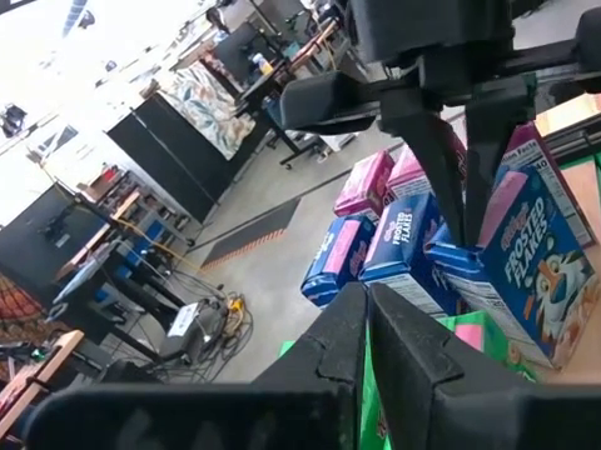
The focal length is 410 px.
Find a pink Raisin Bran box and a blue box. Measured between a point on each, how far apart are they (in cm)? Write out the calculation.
Pink Raisin Bran box: pixel (359, 200), depth ≈ 35.7 cm
Blue box: pixel (334, 268), depth ≈ 29.5 cm
Offset across the image ≈ 5.8 cm
Depth offset = 35.7 − 29.5 = 6.2 cm
Straight-line distance = √(offset across the image² + depth offset²) = √(5.8² + 6.2²) = 8.5 cm
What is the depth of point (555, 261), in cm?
25.7
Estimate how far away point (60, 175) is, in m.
4.491
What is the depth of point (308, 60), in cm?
427.3
